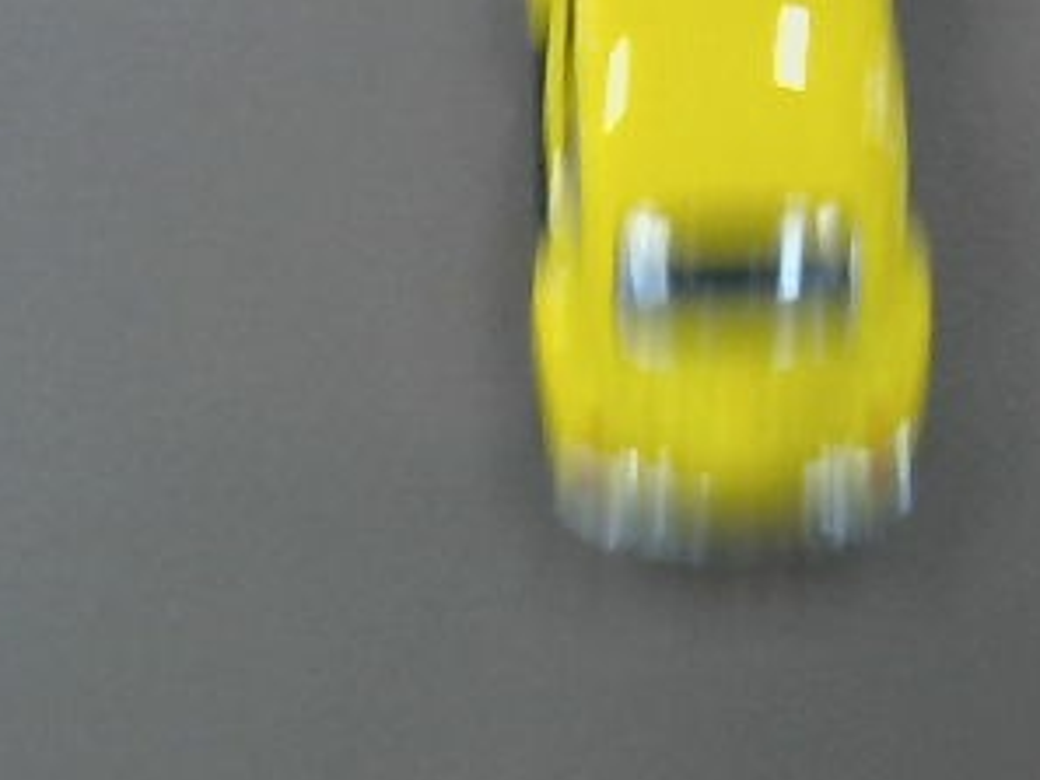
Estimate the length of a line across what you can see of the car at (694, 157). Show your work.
Actual span ≈ 4.2 cm
Edges: (543, 161), (903, 152)
Span in pixels = √((903 - 543)² + (161 - 152)²) = 360 px
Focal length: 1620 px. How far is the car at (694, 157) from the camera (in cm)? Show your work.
Depth = focal length · actual span / span in pixels = 1620 · 4.2 / 360 = 18.9 cm
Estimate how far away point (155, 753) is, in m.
0.201
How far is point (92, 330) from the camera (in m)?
0.217
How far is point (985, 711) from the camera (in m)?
0.197
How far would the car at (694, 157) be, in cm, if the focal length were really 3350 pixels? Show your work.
Depth = focal length · actual span / span in pixels = 3350 · 4.2 / 360 = 39.1 cm
